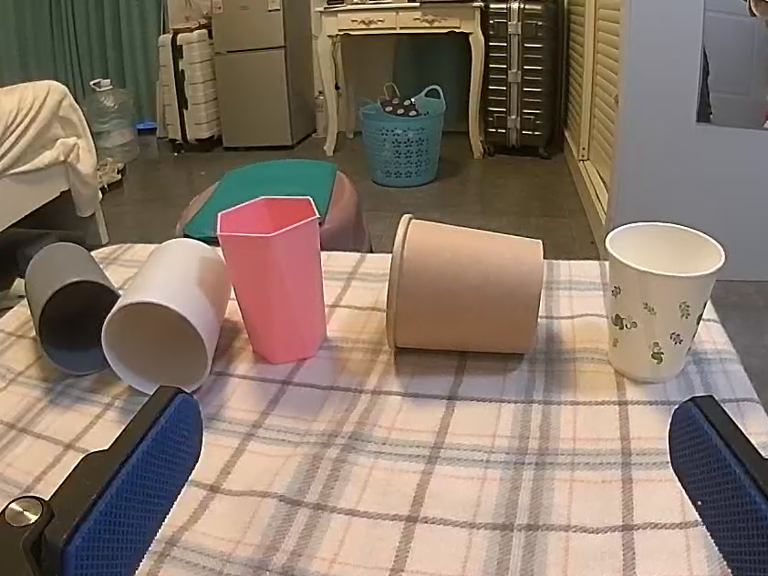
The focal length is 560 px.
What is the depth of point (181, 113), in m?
2.754
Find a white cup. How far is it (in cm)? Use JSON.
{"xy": [684, 258], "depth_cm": 32.9}
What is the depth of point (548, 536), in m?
0.225
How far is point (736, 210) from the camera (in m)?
1.375
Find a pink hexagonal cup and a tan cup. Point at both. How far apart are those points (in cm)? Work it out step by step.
Pink hexagonal cup: pixel (268, 238), depth ≈ 30.8 cm
Tan cup: pixel (461, 287), depth ≈ 32.2 cm
Difference in the image plane ≈ 11.3 cm
Depth difference = 32.2 − 30.8 = 1.4 cm
Distance = √(difference in the image plane² + depth difference²) = √(11.3² + 1.4²) = 11.4 cm
